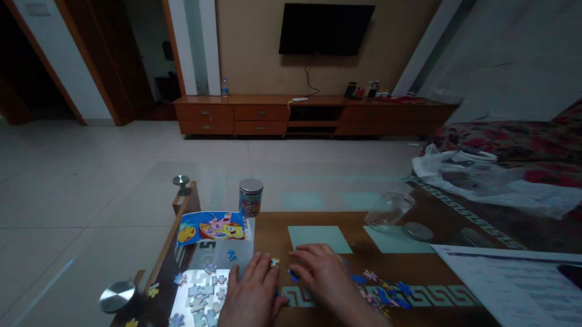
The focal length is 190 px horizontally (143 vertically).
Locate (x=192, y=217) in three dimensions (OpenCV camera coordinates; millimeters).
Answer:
(-231, 171, 410)

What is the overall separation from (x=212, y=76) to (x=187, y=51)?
0.295 metres

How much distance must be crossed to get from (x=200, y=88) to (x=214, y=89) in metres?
0.126

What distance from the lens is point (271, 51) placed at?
1590 millimetres

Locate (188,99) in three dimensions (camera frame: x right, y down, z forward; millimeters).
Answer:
(-985, -829, 1631)

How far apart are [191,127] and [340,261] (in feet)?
5.396

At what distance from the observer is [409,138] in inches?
90.18

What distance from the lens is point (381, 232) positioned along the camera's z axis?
500 mm

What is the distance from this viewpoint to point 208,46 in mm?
1385

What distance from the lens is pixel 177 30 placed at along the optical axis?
1.255 meters

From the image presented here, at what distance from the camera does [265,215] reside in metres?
0.933

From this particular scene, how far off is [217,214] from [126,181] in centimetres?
142.7

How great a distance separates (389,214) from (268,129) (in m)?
1.396

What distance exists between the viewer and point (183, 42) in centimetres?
132.2

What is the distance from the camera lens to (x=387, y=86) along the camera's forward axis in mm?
2093

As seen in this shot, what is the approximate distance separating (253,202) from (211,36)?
178.6 cm

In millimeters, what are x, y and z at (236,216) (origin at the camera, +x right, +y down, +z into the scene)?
(-135, 172, 449)

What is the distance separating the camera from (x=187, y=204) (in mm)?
553
